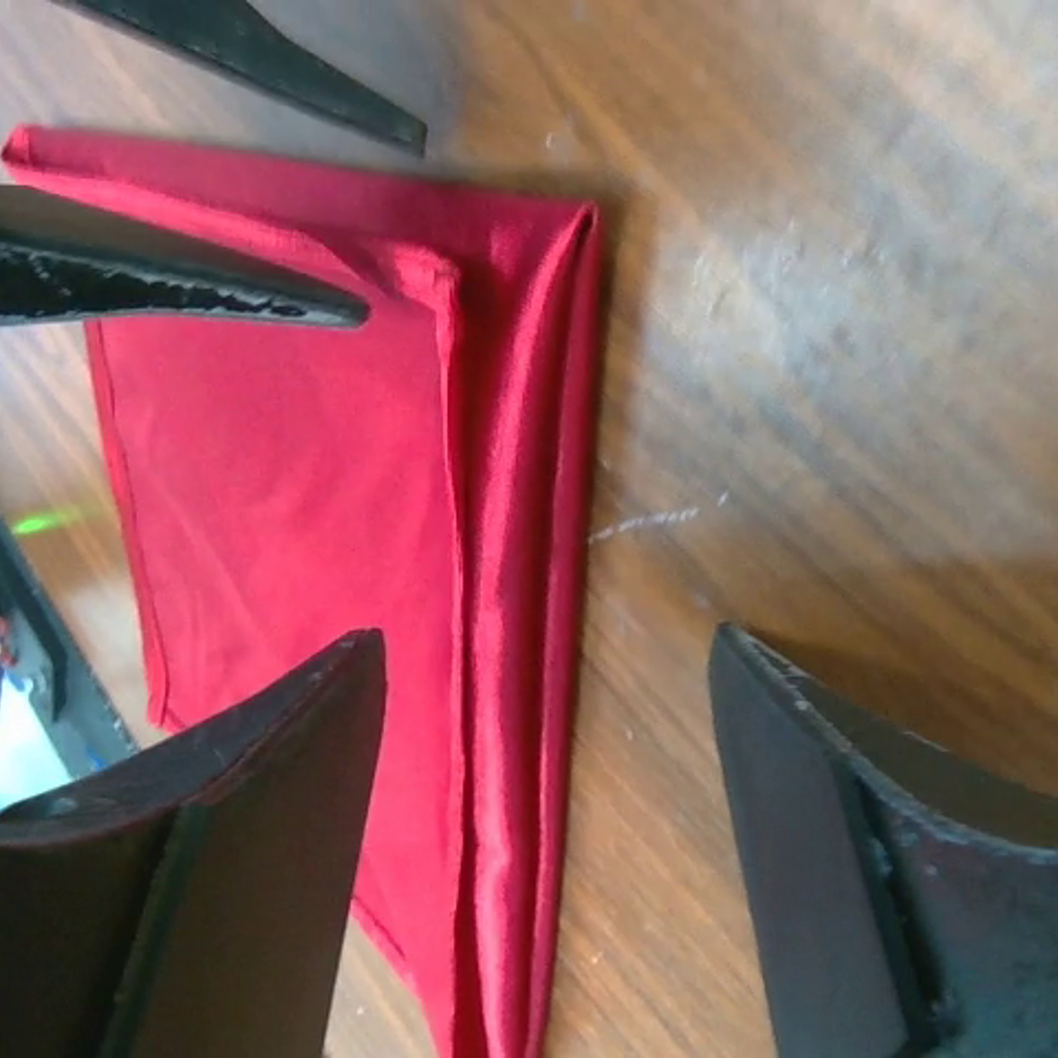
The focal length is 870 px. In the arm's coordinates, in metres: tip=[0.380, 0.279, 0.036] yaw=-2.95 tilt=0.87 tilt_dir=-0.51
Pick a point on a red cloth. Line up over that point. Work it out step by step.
Red cloth: pixel (382, 474)
Going straight down, the gripper lands at: (629, 603)
Error right in the picture ≈ -0.075 m
Error up in the picture ≈ 0.011 m
Picture right, in the arm's axes = (cos(yaw), sin(yaw)) = (cos(-2.95), sin(-2.95)) = (-0.982, -0.190)
Picture up, in the arm's axes = (-sin(yaw), cos(yaw)) = (0.190, -0.982)
Move = error right × picture right + error up × picture up = -0.075 × (-0.982, -0.190) + 0.011 × (0.190, -0.982) = (0.076, 0.003) m
New position = tip + move = (0.380, 0.279) + (0.076, 0.003) = (0.456, 0.282) m
Length of the move = √(0.076² + 0.003²) = 0.076 m
Lined up before moving (within 0.02 m)? 0.076 ≥ 0.02, so no
